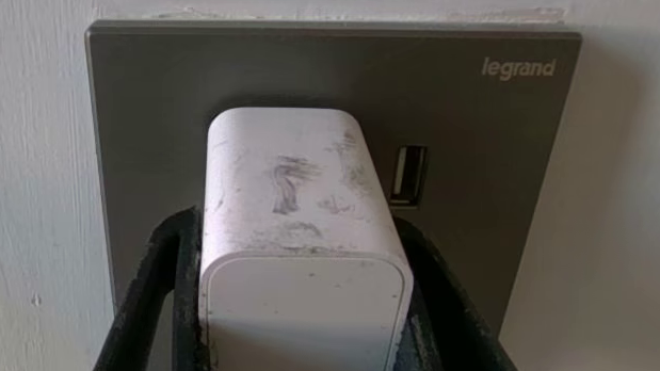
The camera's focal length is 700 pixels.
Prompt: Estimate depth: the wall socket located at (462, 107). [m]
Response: about 0.139 meters

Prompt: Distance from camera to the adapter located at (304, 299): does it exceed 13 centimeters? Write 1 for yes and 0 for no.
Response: 0

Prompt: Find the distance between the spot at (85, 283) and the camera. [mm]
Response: about 156 millimeters

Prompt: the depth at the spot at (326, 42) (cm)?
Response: about 13.1 centimeters

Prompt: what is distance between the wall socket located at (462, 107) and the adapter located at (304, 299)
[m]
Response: about 0.059 meters

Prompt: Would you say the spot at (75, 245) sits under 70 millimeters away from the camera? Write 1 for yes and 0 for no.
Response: 0

